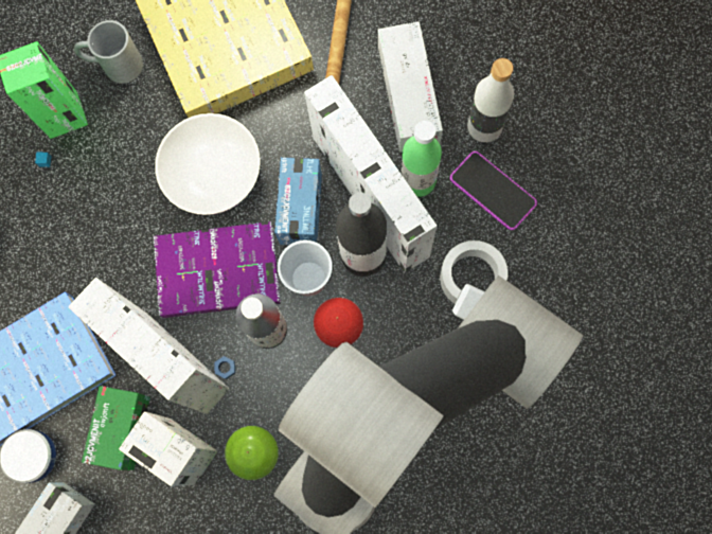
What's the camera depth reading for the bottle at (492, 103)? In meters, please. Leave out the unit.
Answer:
1.44
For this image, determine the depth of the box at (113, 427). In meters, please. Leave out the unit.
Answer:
1.41
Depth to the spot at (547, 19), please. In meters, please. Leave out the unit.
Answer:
1.64
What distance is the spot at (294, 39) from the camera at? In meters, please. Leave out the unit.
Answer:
1.58
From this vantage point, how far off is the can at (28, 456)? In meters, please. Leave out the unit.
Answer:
1.45
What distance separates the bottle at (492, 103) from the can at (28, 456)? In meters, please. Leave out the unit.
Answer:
0.93
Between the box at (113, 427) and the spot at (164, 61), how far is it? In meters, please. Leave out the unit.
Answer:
0.63
